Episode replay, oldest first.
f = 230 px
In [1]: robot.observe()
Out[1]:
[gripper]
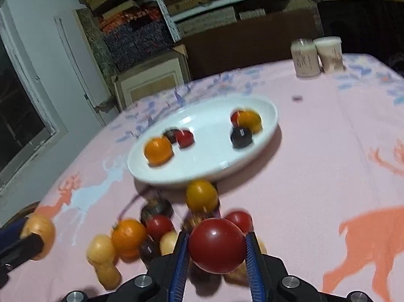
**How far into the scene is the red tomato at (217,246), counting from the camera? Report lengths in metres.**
Its depth is about 0.107 metres.

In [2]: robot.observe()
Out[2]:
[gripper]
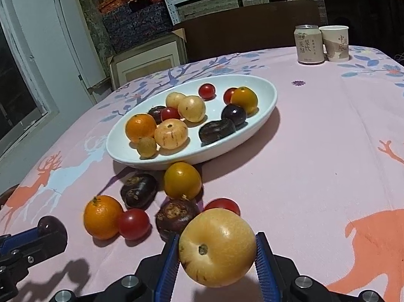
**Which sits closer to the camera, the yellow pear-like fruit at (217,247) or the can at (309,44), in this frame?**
Pretty sure it's the yellow pear-like fruit.

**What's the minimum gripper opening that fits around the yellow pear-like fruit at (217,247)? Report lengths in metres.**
roughly 0.038 metres

